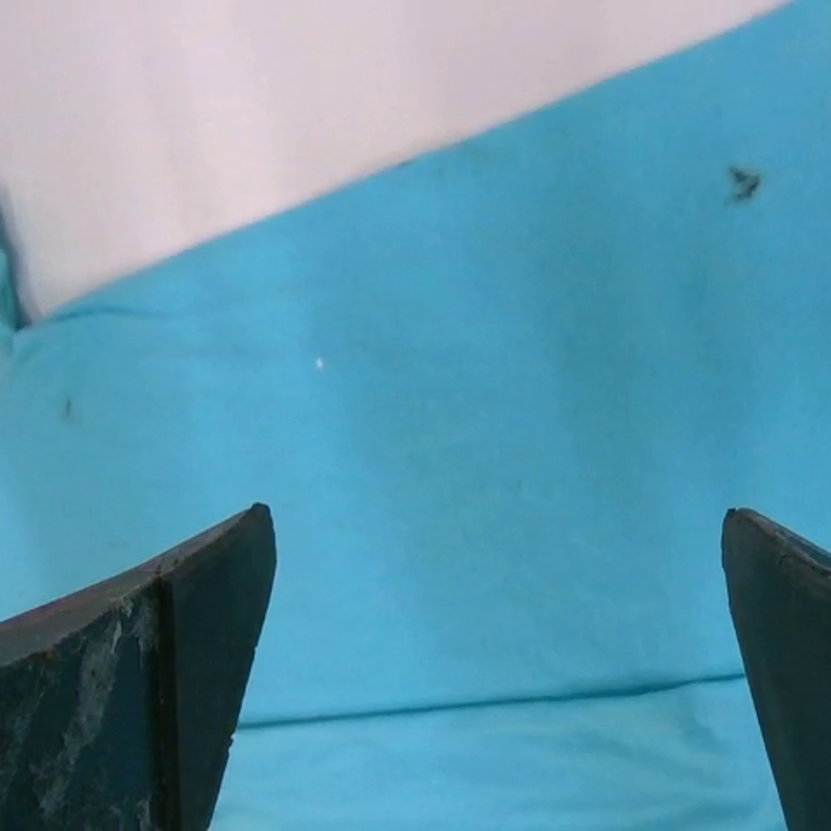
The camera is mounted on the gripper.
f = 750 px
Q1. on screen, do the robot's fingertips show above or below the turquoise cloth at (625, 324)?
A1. below

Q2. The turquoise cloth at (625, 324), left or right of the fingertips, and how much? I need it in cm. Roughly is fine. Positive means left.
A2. -4

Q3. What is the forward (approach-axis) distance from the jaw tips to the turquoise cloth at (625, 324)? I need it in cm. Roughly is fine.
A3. 12

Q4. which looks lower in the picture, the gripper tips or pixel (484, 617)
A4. pixel (484, 617)

